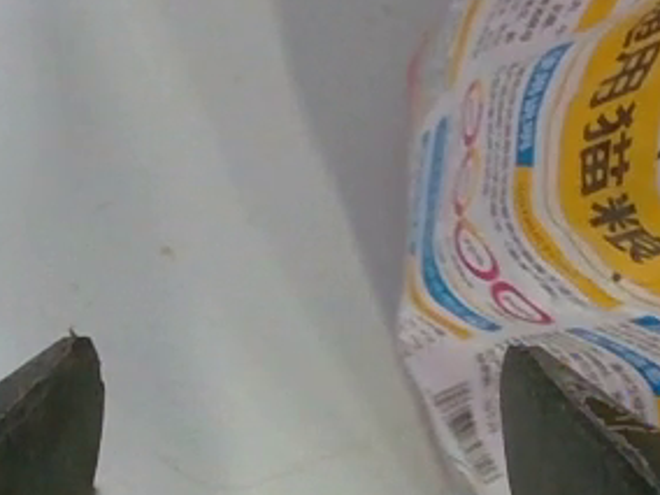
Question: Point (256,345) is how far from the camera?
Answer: 43.9 cm

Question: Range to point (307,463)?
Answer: 43.0 cm

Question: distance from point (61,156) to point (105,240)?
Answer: 4.5 cm

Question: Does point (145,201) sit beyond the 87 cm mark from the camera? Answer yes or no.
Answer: No

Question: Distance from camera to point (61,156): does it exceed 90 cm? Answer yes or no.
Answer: No

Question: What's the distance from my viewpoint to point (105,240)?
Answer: 44.8 cm

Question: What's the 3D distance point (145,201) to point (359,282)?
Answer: 10.3 cm

